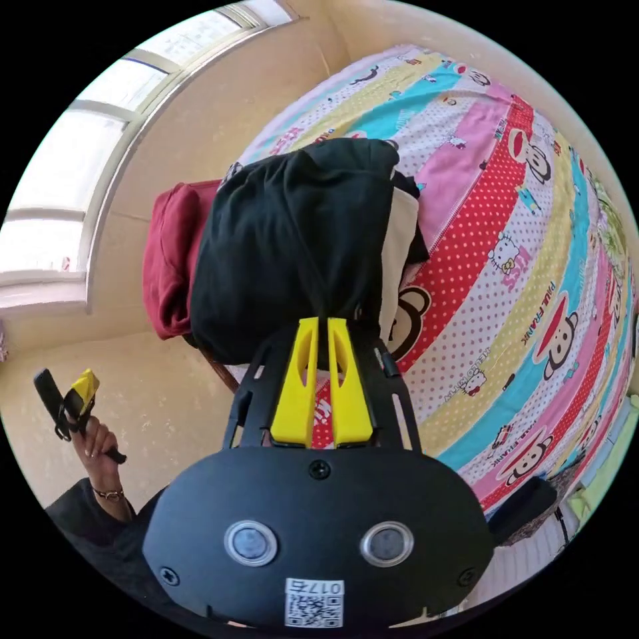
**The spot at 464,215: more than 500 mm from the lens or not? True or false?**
False

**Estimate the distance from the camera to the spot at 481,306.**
About 216 mm from the camera.

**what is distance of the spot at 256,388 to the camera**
Its depth is about 75 mm.

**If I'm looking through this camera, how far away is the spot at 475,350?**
It's 226 mm away.

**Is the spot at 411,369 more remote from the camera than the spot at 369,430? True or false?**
True

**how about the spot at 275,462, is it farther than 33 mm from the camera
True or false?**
True

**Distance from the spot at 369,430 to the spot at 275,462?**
roughly 34 mm

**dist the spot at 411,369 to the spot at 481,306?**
Somewhere around 149 mm.

